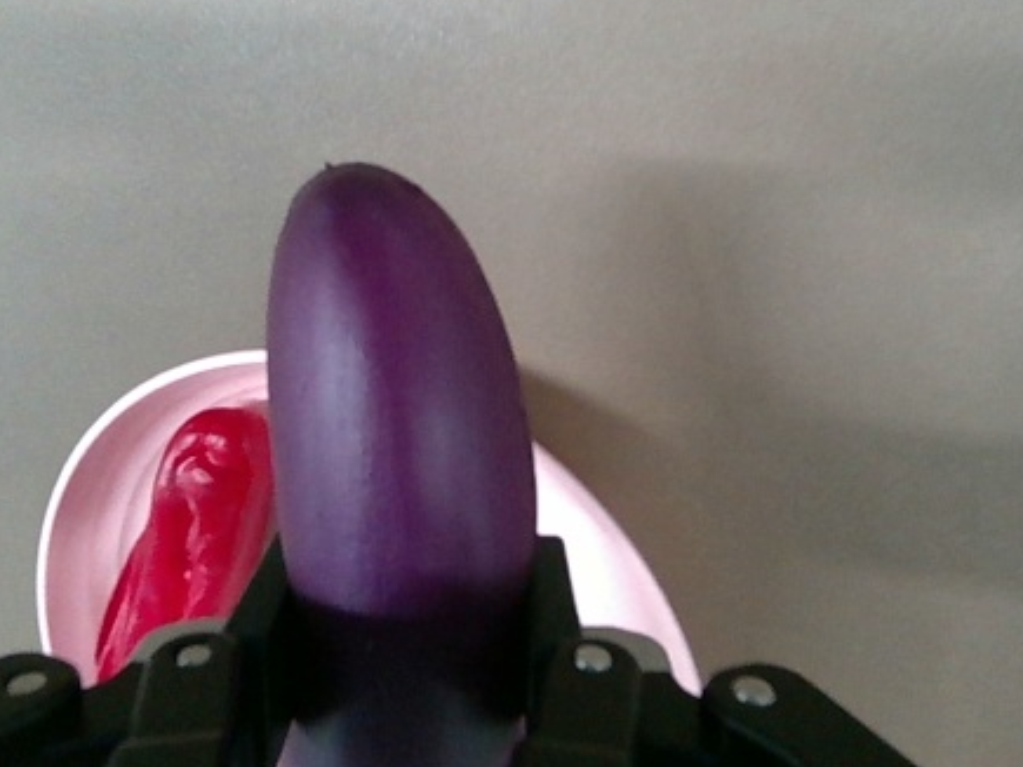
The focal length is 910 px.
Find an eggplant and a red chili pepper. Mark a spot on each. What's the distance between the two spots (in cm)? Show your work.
Eggplant: pixel (396, 394), depth: about 11.4 cm
Red chili pepper: pixel (196, 554), depth: about 23.7 cm
Difference across the image: about 8.5 cm
Depth difference = 23.7 - 11.4 = 12.3 cm
Distance = sqrt(difference across the image^2 + depth difference^2) = sqrt(8.5^2 + 12.3^2) = 15.0 cm
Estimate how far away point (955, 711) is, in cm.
21.8
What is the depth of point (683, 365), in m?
0.22
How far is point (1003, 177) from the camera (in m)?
0.19
